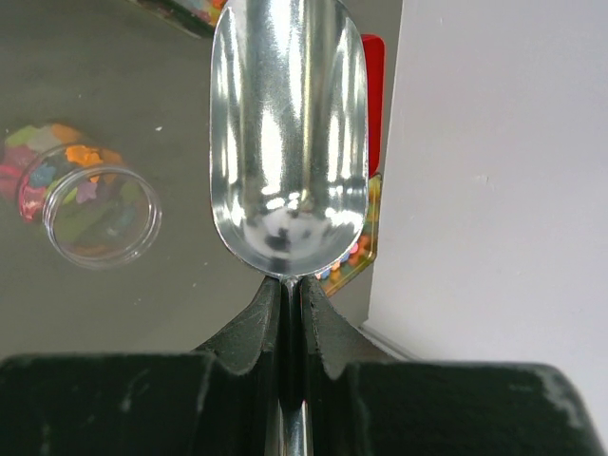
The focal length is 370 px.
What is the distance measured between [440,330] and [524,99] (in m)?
0.437

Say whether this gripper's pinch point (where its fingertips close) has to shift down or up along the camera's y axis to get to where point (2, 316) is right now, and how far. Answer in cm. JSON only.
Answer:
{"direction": "down", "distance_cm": 5.1}

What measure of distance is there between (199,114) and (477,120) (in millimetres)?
390

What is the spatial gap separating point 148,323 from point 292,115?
0.374 meters

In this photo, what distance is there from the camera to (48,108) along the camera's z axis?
0.918ft

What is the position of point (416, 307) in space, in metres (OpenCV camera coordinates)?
(0.225, 0.152, 0.743)

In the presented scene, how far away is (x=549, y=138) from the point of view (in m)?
0.476

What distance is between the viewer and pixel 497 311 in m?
0.619

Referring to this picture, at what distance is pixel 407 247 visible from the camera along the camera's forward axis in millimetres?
705

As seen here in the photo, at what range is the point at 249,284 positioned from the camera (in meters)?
0.518

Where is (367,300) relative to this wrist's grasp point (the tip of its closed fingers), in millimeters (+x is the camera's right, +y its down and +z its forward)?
(143, 133, 669)

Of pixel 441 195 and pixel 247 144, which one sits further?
pixel 441 195

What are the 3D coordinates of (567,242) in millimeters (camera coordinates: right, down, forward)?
(363, 16, 507)

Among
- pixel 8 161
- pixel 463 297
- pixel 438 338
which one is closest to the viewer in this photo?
pixel 8 161

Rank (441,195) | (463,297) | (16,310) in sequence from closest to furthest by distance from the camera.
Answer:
(16,310)
(441,195)
(463,297)

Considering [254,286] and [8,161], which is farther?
[254,286]

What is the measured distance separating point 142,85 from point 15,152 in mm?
112

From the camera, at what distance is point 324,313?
0.337 ft

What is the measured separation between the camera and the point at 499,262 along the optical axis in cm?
58.5

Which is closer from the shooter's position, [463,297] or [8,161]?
[8,161]

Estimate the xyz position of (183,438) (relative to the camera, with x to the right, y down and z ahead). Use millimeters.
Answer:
(-10, 16, 29)

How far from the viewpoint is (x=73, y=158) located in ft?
0.975

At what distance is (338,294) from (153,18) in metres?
0.540

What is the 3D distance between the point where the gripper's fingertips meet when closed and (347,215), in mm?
40

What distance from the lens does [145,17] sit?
30.5 cm

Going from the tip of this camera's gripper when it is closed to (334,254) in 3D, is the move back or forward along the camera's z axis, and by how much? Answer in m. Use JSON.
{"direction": "back", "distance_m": 0.024}

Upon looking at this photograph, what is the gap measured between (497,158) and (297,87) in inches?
19.91
